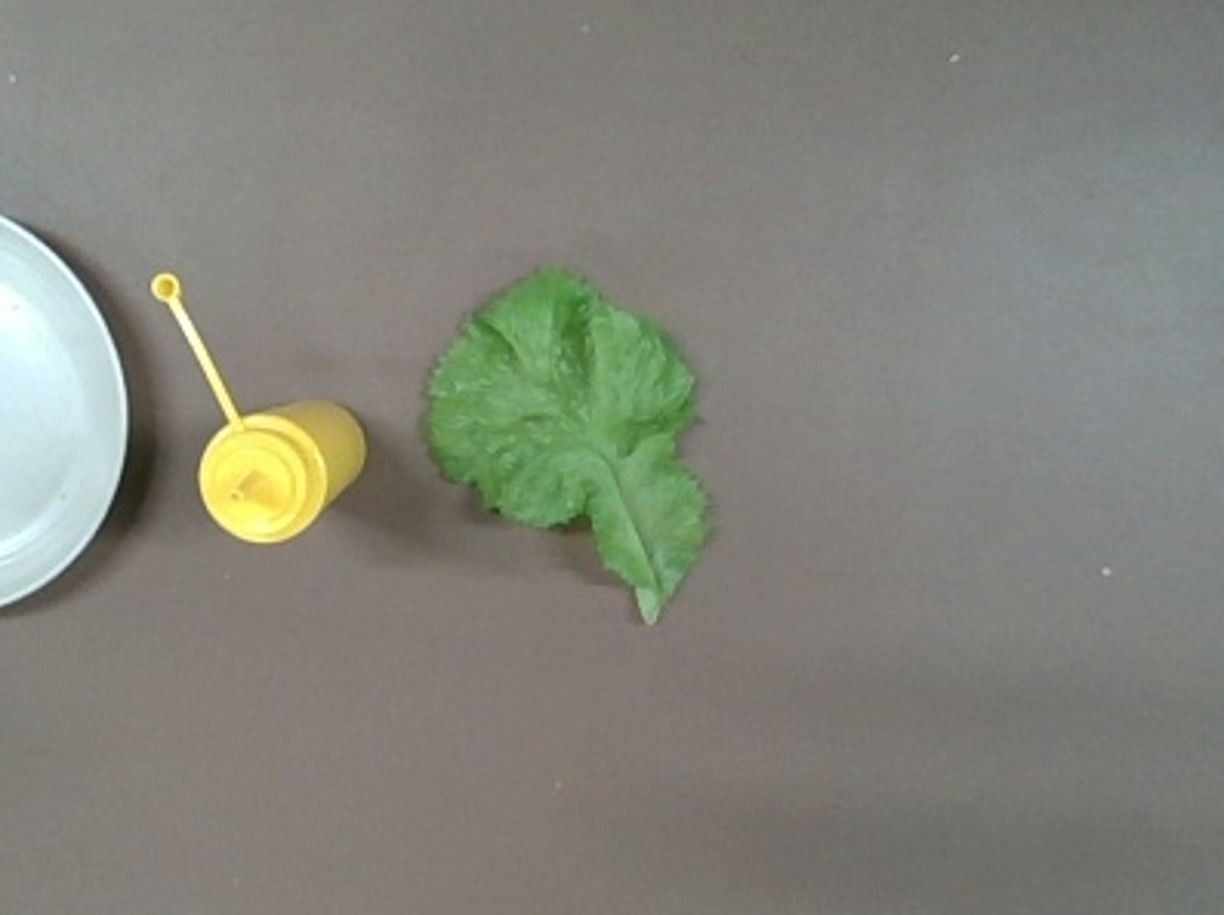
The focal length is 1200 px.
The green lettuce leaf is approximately 0.144 m in width.
